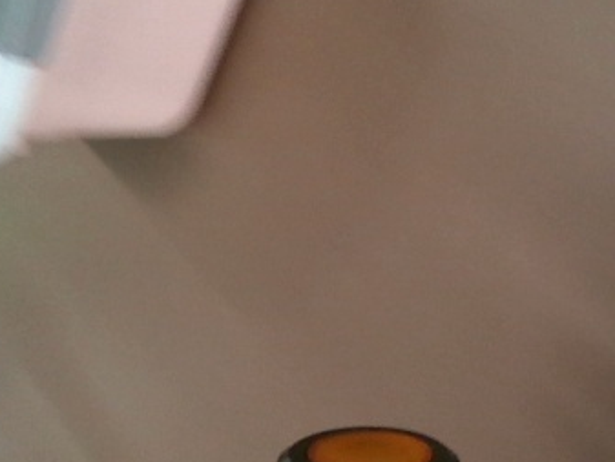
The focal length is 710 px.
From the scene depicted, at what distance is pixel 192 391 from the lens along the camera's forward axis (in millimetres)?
544

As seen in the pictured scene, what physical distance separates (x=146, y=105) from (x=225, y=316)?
0.501 feet

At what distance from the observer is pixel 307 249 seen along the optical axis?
1.515ft

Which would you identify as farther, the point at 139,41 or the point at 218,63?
the point at 218,63

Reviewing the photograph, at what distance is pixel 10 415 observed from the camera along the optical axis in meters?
0.723

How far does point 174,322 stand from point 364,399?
18.1 centimetres

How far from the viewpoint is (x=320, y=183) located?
0.453m

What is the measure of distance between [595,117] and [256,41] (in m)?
0.236

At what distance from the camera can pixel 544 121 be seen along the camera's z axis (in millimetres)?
353

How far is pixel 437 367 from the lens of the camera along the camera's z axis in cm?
40.0

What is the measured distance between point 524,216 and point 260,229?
19.3 cm

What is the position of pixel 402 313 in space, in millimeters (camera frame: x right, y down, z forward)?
(56, 49, 415)

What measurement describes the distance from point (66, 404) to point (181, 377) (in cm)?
16.5

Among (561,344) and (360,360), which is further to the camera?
(360,360)

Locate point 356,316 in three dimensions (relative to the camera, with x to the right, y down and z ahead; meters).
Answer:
(0.031, 0.053, 0.438)

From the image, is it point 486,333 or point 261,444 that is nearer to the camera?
point 486,333

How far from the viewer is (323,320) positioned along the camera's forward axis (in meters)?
0.455

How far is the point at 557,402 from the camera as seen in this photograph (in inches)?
13.83

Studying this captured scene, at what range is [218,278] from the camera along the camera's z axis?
1.698ft

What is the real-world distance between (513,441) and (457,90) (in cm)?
19.5

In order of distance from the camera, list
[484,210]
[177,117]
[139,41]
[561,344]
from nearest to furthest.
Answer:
[561,344], [484,210], [139,41], [177,117]

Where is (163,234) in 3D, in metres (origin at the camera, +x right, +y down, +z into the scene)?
(-0.106, 0.004, 0.554)

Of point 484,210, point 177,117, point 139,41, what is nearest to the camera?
point 484,210
